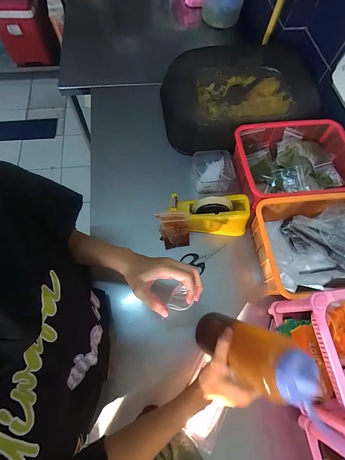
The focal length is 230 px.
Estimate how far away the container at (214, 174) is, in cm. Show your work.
Endpoints: (215, 150), (214, 193)
True span ~ 12.1 cm
Span in the image = sqrt((215 - 214)**2 + (193 - 150)**2) = 43 px
Depth = focal length * true span / span in the image = 230 * 12.1 / 43 = 64.7 cm
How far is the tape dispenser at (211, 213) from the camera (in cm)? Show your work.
Endpoints: (167, 211), (250, 212)
True span ~ 20.0 cm
Span in the image = sqrt((250 - 167)**2 + (212 - 211)**2) = 83 px
Depth = focal length * true span / span in the image = 230 * 20.0 / 83 = 55.4 cm
